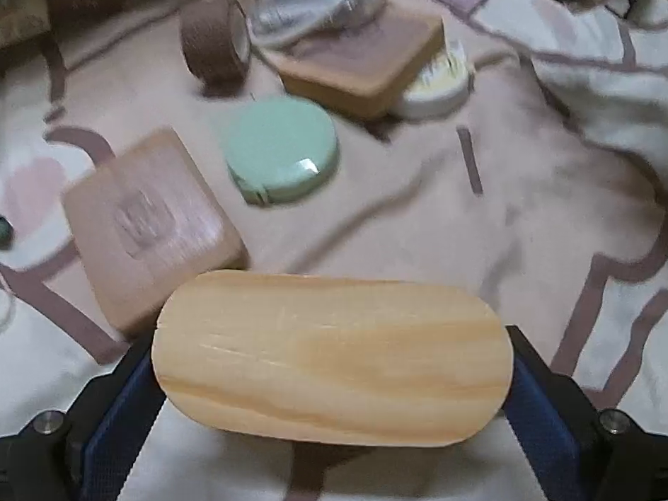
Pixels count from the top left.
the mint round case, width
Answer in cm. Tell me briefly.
Approximately 4.9 cm.
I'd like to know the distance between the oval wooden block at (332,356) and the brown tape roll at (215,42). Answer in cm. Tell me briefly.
Roughly 16.0 cm in a straight line.
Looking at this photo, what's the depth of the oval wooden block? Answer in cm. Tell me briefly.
Roughly 8.9 cm from the viewpoint.
